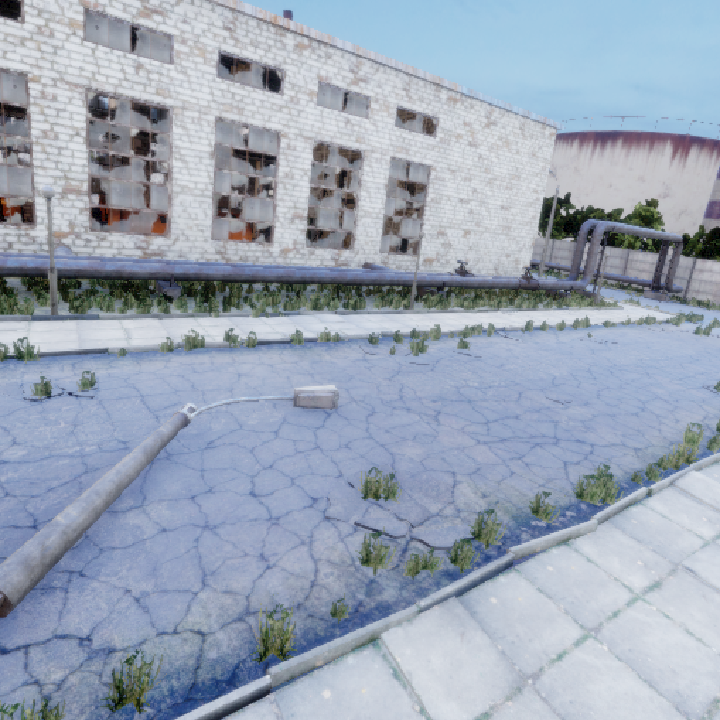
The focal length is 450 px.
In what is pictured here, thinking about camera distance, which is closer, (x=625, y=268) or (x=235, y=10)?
(x=235, y=10)

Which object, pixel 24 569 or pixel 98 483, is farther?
pixel 98 483

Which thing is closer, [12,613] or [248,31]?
[12,613]

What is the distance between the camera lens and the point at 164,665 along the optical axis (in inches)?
160

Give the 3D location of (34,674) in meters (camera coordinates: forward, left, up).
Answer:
(3.94, 2.54, -2.45)

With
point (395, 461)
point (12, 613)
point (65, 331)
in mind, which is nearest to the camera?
point (12, 613)

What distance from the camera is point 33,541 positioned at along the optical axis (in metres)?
4.77

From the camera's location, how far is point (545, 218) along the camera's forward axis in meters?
50.2

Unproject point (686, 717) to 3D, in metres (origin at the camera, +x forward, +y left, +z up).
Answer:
(3.95, -2.82, -3.06)

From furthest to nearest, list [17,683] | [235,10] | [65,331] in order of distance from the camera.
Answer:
[235,10] > [65,331] > [17,683]

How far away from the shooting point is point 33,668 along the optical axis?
13.1 feet

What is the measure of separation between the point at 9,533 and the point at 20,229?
621 inches

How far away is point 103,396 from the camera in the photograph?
8670 mm

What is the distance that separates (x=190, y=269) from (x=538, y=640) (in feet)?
49.3

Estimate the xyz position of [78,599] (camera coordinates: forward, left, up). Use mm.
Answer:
(4615, 2618, -2213)

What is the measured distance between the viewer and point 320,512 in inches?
240

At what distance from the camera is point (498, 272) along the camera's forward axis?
30362 mm

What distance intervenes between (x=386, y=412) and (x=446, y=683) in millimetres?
5494

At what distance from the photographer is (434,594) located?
480 centimetres

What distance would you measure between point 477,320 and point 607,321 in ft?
23.3

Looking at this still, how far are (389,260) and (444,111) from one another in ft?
29.1

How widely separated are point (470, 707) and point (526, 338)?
575 inches

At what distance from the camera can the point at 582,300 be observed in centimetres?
2815
